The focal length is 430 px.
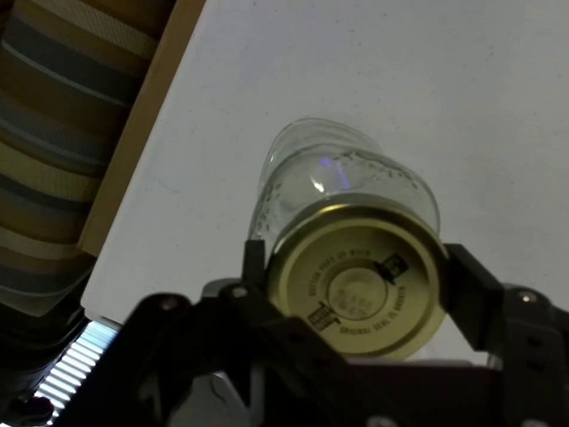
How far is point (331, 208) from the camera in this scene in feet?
0.485

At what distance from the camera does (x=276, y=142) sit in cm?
31.0

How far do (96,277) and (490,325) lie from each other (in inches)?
12.02

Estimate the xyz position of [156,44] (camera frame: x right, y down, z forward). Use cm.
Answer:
(-10.4, -13.8, 35.3)

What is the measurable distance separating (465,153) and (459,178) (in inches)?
0.75

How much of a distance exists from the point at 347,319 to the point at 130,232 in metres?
0.234

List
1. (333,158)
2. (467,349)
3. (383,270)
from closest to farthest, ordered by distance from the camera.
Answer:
(383,270) → (333,158) → (467,349)

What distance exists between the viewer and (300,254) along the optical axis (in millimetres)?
149

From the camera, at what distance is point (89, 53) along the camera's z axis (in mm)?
340

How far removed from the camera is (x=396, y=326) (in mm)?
151

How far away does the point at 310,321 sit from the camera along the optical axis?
15.1 cm

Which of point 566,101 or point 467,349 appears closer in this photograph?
point 566,101

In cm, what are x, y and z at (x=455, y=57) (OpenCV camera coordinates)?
(11.5, -10.5, 29.6)

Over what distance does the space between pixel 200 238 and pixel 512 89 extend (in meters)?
0.248

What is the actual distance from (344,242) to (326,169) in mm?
37

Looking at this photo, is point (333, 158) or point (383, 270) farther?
point (333, 158)

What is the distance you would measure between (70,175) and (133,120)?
8.2 centimetres

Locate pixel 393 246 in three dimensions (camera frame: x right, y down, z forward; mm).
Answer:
(37, 11, 148)

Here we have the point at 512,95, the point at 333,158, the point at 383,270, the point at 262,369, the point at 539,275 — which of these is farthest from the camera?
the point at 539,275

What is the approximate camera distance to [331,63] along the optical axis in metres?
0.297

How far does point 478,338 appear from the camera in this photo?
13.5 centimetres

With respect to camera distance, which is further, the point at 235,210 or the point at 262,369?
the point at 235,210

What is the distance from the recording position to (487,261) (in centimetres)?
34.2
